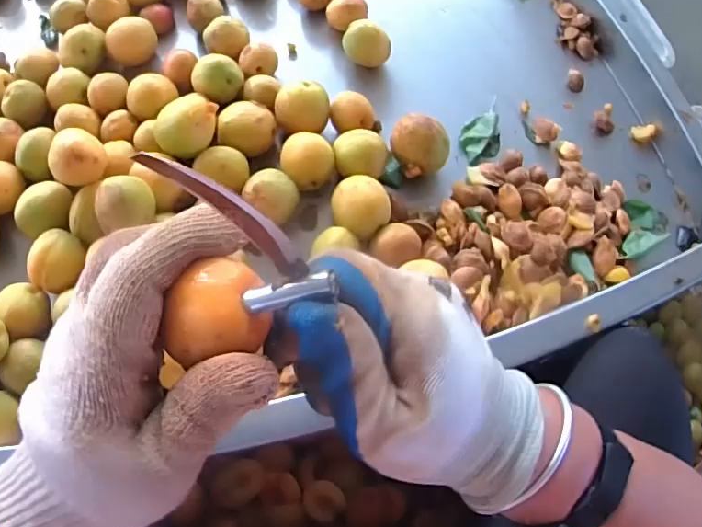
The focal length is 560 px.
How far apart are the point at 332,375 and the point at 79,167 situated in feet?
0.95

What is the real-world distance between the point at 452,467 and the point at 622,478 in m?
0.11

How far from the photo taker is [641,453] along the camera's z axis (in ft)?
0.83

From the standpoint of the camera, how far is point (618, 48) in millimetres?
495

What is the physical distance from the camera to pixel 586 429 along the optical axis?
245 mm

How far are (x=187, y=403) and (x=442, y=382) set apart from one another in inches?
3.56

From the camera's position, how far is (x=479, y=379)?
215 mm

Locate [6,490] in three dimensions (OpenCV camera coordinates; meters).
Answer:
(-0.138, 0.103, 0.194)

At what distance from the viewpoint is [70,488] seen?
0.18m

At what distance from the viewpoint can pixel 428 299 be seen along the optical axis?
8.16 inches

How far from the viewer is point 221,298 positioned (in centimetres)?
19.2

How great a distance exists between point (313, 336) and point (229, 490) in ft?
1.37

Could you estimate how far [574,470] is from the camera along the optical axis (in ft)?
0.77

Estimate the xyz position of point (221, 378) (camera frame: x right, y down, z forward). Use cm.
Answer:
(-4.2, 3.9, 18.2)

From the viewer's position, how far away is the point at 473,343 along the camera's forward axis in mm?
217

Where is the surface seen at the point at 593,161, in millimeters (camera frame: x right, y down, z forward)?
(233, -85, 487)
